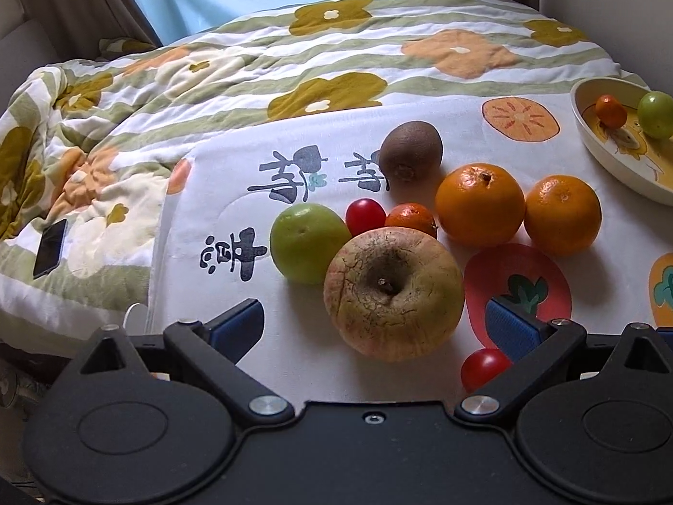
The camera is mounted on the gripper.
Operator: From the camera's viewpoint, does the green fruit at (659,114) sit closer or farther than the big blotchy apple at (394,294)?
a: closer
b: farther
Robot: b
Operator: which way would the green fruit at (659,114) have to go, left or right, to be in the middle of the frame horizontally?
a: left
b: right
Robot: a
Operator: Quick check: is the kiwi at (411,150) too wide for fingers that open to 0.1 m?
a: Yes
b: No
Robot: b
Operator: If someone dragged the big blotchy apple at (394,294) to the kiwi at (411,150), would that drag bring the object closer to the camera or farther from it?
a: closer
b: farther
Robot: b
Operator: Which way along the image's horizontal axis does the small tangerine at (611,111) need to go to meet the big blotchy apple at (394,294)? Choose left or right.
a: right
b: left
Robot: b
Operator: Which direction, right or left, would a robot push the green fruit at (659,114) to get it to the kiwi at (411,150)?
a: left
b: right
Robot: a
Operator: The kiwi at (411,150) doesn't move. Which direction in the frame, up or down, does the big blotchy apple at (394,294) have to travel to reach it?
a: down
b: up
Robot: b
